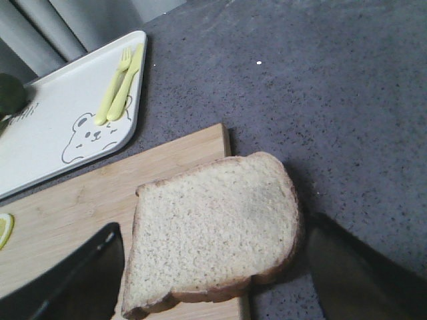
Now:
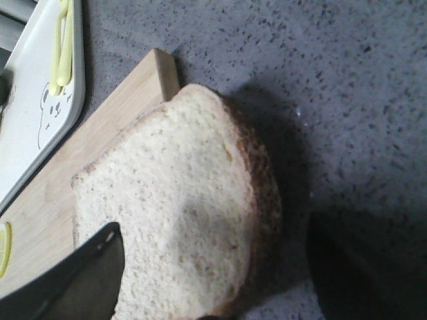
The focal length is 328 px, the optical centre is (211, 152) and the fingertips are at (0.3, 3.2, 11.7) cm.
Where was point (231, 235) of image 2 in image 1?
[280, 233]
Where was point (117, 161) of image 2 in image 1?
[190, 182]
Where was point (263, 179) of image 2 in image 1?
[301, 210]
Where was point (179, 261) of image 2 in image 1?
[239, 245]
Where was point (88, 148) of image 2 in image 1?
[141, 171]
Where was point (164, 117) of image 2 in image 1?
[238, 164]
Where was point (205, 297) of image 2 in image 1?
[257, 265]
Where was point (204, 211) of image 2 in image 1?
[262, 219]
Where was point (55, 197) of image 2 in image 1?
[91, 201]
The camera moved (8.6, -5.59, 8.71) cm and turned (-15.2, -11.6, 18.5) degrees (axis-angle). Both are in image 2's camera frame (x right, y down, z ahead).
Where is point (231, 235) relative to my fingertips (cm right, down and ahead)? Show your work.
In image 1: (280, 233)
Lens distortion: small
With the camera's turn undone = (280, 233) rotated by (15.2, 11.6, -18.5) degrees = (360, 110)
Parallax in x = 360 - 231 = 129 px
Pixels from centre = 360 - 211 = 149 px
Depth = (focal length × move right - pixels from centre × move ahead) / parallax = (328 × 8.6 - 149 × 8.71) / 129 = (2820.8 - 1297.79) / 129 = 1523.01 / 129 = 11.8 cm
Right of the camera = (x - centre x) × depth / focal length = (231 - 211) × 11.8 / 328 = 0.7 cm
Down from the camera = (y - centre y) × depth / focal length = (235 - 152) × 11.8 / 328 = 3.0 cm
Offset = (right, down, depth) - fingertips = (0.7, 3.0, 11.8) - (0.3, 3.2, 11.7) = (0.4, -0.2, 0.1) cm
Between the fingers? yes
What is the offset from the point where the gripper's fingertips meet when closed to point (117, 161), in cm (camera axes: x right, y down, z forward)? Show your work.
In image 1: (190, 182)
Lens distortion: small
With the camera's turn undone = (190, 182) rotated by (15.2, 11.6, -18.5) degrees = (253, 90)
Parallax in x = 253 - 117 = 136 px
Pixels from centre = 253 - 211 = 42 px
Depth = (focal length × move right - pixels from centre × move ahead) / parallax = (328 × 8.6 - 42 × 8.71) / 136 = (2820.8 - 365.82) / 136 = 2454.98 / 136 = 18.1 cm
Right of the camera = (x - centre x) × depth / focal length = (117 - 211) × 18.1 / 328 = -5.2 cm
Down from the camera = (y - centre y) × depth / focal length = (161 - 152) × 18.1 / 328 = 0.5 cm
Offset = (right, down, depth) - fingertips = (-5.2, 0.5, 18.1) - (0.3, 3.2, 11.7) = (-5.5, -2.7, 6.4) cm
Between the fingers? no
